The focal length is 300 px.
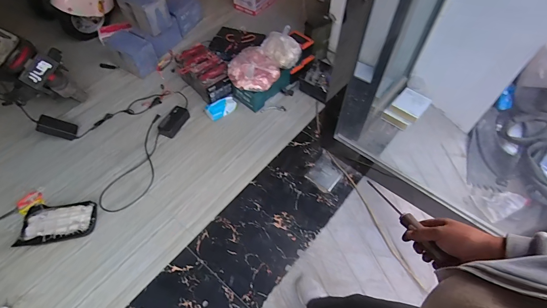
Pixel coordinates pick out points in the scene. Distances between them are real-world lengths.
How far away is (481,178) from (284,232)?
112.9 centimetres

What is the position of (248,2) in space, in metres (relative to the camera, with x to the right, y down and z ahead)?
(-0.181, -1.104, 2.156)

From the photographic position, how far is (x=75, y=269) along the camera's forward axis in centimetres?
114.4

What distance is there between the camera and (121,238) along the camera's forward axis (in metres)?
1.224

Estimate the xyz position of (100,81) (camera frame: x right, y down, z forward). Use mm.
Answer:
(-1095, -462, 1879)

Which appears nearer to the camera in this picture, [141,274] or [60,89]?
[141,274]

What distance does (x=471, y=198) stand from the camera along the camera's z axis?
1528 mm

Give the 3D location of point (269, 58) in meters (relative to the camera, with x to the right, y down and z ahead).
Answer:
(-0.021, -0.526, 1.626)

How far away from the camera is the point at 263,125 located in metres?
1.594

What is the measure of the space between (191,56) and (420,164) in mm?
1365

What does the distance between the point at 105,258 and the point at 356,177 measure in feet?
3.683

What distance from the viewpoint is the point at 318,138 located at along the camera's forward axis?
1520 mm

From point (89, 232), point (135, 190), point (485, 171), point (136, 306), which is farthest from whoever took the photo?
point (485, 171)

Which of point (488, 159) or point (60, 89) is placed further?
point (488, 159)

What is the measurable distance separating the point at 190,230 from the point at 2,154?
106.0 cm

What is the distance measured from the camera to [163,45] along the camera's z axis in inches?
72.18

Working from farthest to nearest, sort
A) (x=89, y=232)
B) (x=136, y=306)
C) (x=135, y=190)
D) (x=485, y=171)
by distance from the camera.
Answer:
(x=485, y=171)
(x=135, y=190)
(x=89, y=232)
(x=136, y=306)

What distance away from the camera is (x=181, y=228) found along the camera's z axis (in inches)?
48.41

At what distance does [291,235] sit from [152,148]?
817mm

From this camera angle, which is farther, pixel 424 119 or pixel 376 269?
pixel 424 119

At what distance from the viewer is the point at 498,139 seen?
1.674 meters

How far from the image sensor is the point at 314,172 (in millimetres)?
1417

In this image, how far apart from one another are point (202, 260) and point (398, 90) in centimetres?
134.3
